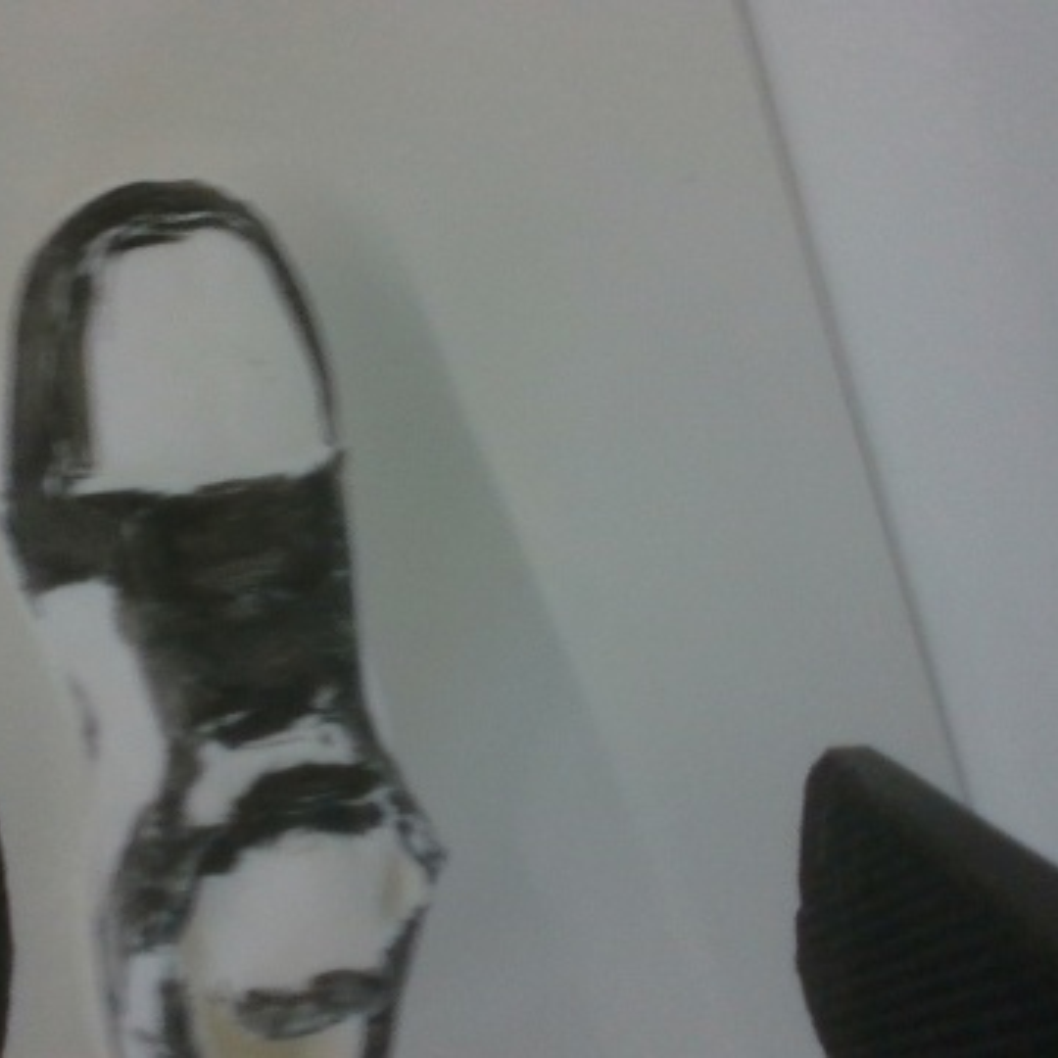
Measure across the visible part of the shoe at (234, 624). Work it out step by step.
Actual size ~ 4.9 cm
Edges: (52, 661), (354, 601)
Size in pixels = sqrt((354 - 52)**2 + (661 - 601)**2) = 308 px
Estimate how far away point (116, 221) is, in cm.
19.6
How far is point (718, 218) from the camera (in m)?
0.275
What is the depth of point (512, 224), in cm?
25.6
